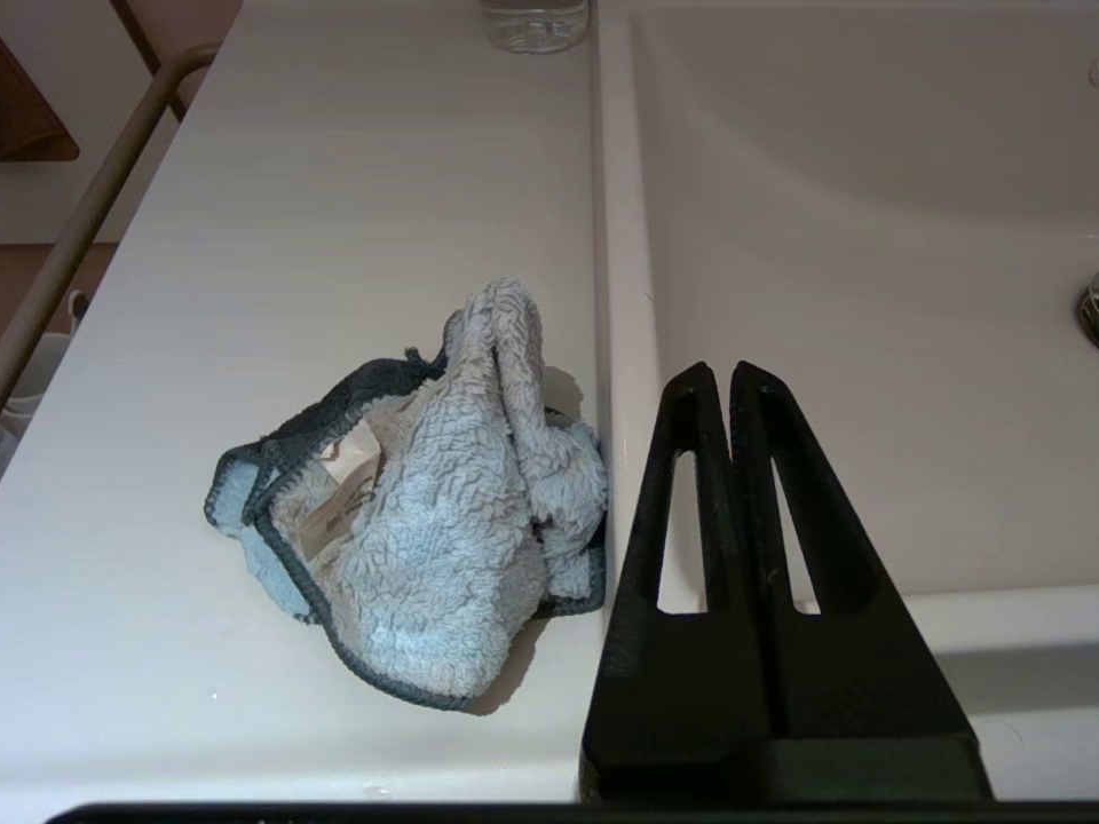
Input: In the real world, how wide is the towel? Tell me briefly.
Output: It's about 116 millimeters across.
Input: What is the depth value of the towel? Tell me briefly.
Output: Somewhere near 198 millimeters.
